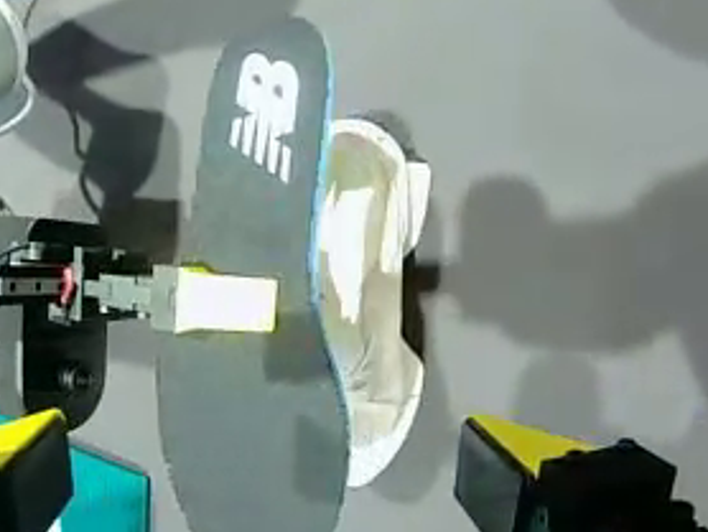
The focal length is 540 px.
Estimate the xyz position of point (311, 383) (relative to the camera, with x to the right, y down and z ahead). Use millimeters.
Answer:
(-16, 47, 213)

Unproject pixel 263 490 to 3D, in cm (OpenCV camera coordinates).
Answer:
(-3.7, 9.7, 21.6)

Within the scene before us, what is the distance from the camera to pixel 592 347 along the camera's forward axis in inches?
16.29

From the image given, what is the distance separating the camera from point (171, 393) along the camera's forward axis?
0.23 m

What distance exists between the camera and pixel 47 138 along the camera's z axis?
581mm

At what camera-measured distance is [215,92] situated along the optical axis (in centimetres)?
23.3

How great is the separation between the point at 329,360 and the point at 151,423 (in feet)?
1.28

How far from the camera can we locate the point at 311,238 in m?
0.21

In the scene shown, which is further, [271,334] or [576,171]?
[576,171]

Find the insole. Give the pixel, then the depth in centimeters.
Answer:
(258, 385), 21.9 centimeters

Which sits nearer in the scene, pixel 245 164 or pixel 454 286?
pixel 245 164

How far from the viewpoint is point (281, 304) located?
0.22 m

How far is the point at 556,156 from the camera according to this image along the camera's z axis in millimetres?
427

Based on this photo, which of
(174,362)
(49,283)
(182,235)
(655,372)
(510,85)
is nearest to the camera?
(49,283)

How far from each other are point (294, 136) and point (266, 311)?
0.07 m

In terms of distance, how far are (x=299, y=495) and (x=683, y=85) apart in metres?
0.45

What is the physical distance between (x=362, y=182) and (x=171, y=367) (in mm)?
240

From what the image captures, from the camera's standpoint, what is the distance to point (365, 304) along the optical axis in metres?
0.37
